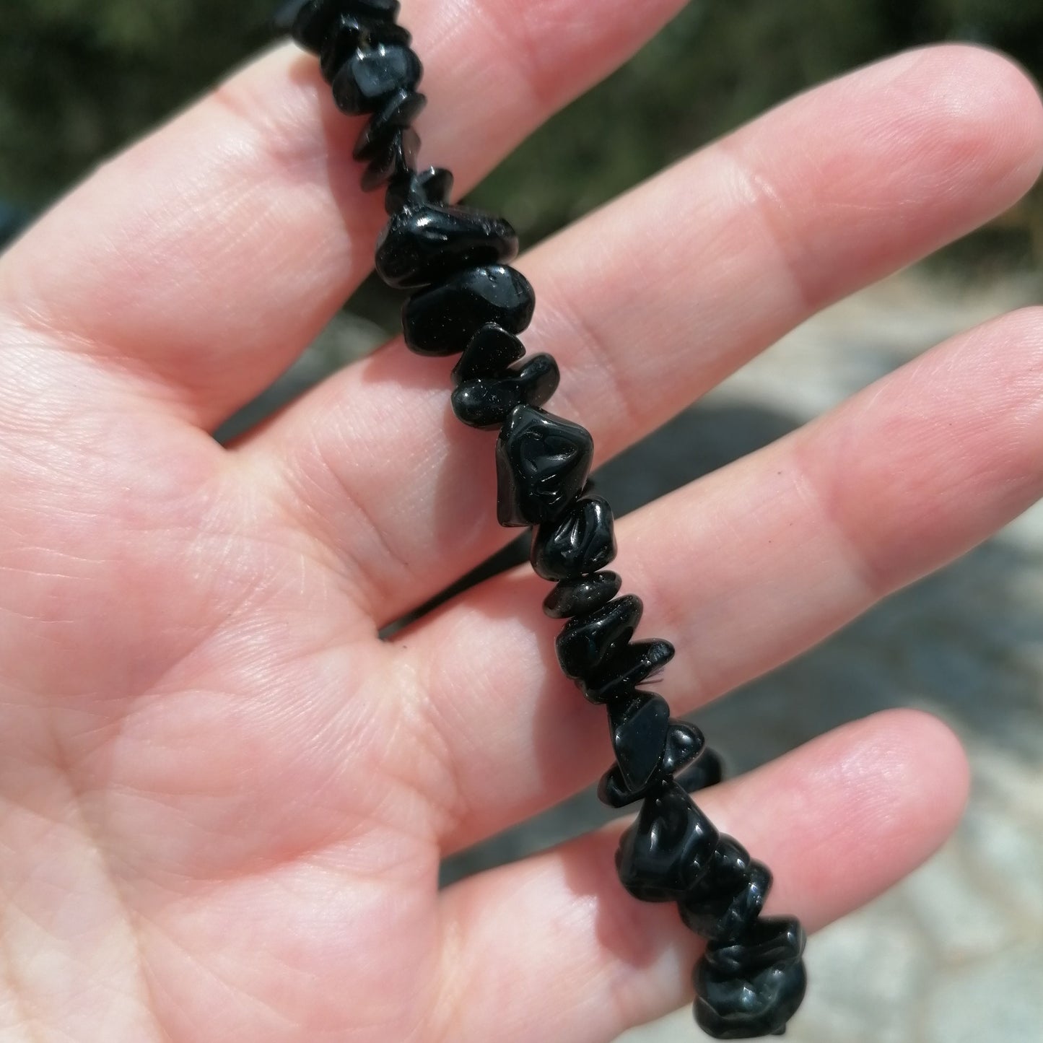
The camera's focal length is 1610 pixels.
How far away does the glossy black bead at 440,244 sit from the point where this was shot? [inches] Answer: Roughly 5.4 inches.
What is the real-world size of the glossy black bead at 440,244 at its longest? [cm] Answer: Roughly 1.2 centimeters.
